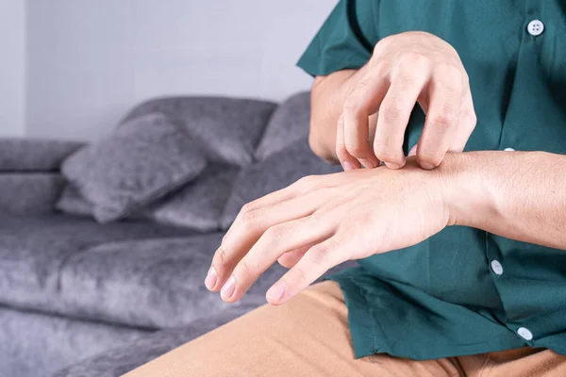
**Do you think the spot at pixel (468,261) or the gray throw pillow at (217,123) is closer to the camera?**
Going with the spot at pixel (468,261).

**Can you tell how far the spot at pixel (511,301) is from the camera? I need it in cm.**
The spot at pixel (511,301) sits about 99 centimetres away.

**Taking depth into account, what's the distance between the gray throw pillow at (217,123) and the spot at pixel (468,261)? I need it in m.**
I get 1.69 metres.

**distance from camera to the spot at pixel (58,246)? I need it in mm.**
Looks like 2053 millimetres.

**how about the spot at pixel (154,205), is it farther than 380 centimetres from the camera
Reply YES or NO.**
NO

